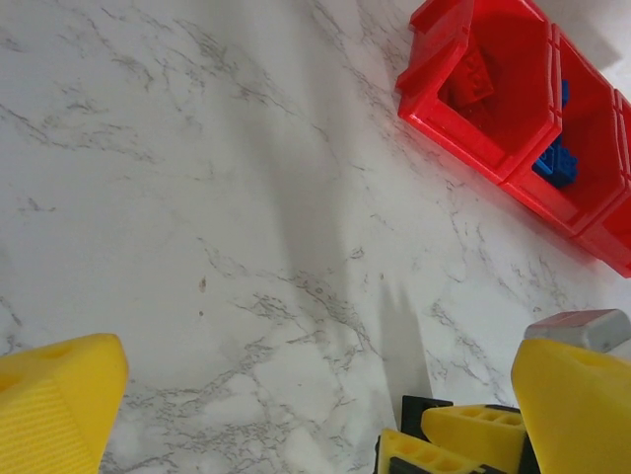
Prompt: From the camera, how far is the point at column 105, row 283? Report lengths in centimeters.
Response: 19.8 cm

Prompt: How much is the distance from the point at column 222, row 233 to the point at column 71, row 44? Report lengths in centimeters.
Response: 13.7 cm

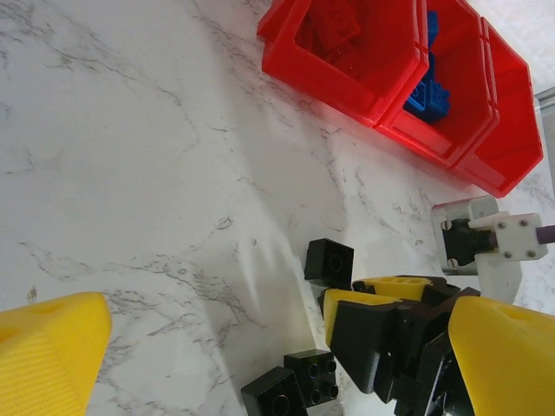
Prompt: From the camera, how far is the point at column 408, row 250? Report lengths in centimeters.
Response: 34.9 cm

Prompt: How much is the distance from the point at column 397, row 289 to the point at column 146, row 158? Report lengths in centimeters.
Response: 19.6 cm

